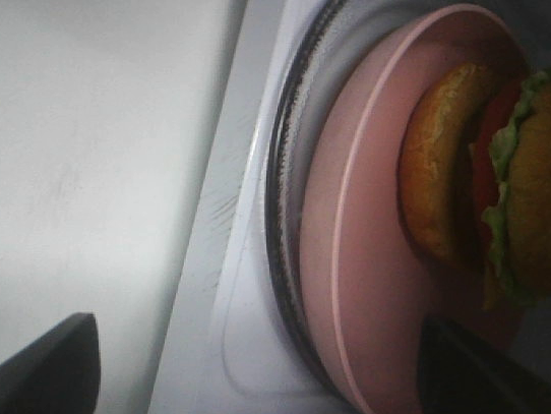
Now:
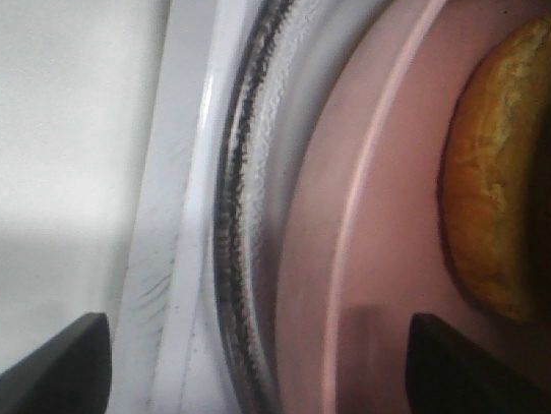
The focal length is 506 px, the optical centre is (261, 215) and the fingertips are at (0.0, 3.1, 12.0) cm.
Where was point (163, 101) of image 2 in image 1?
[234, 84]
